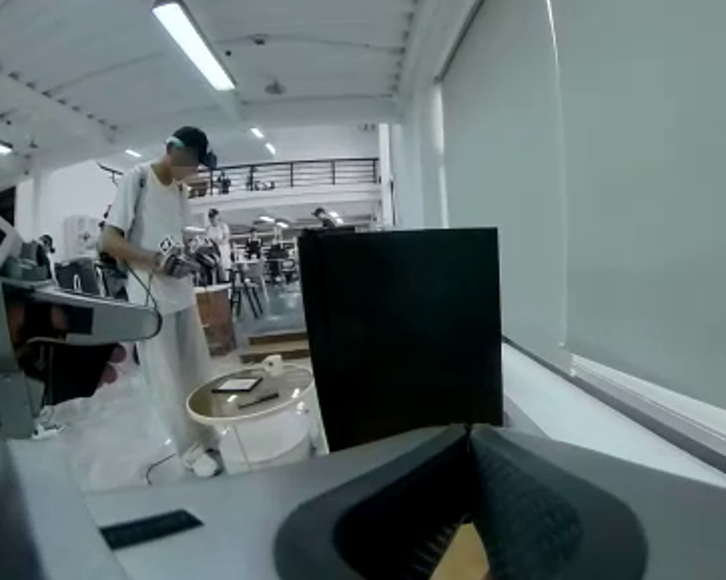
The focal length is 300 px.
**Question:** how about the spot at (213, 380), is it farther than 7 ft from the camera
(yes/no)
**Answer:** No

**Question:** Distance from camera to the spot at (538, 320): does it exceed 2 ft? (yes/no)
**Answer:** Yes

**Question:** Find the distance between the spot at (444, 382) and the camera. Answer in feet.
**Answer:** 2 ft

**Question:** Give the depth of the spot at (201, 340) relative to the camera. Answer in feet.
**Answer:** 5 ft

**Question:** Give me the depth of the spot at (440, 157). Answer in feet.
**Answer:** 8 ft

